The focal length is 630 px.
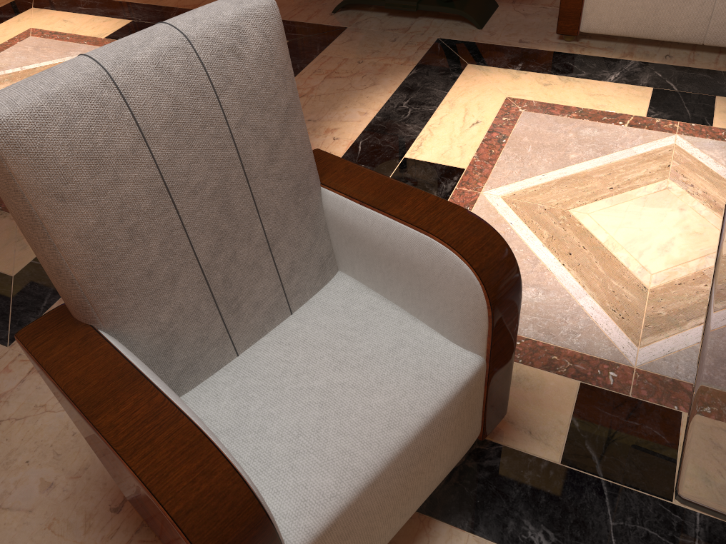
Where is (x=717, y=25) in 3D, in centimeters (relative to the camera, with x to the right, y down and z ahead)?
(149, -104, 263)

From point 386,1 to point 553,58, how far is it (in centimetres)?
95

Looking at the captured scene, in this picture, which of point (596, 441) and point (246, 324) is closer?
point (246, 324)

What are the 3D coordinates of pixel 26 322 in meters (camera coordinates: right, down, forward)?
(-1.01, 0.15, 1.92)

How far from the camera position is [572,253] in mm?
1954

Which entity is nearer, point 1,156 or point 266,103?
point 1,156

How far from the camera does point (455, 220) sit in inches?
46.7

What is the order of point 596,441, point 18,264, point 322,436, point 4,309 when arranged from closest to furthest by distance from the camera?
1. point 322,436
2. point 596,441
3. point 4,309
4. point 18,264

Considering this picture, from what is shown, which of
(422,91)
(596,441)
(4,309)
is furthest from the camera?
(422,91)

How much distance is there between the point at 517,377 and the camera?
5.39 ft

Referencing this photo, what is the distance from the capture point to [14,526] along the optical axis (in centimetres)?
146

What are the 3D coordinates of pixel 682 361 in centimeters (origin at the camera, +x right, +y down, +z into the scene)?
(82, 23, 164)

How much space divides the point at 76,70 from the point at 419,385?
791mm

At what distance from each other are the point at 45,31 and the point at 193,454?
11.6 feet

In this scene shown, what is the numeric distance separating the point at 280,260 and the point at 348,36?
228cm

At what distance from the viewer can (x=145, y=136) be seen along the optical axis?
987 mm

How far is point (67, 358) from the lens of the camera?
3.39 feet

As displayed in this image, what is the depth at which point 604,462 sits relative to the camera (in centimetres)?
146

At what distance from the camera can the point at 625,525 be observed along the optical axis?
1357mm

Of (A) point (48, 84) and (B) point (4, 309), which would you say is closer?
(A) point (48, 84)

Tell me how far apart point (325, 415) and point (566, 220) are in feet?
4.09

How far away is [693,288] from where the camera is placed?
1813 mm

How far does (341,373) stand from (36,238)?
0.58 m
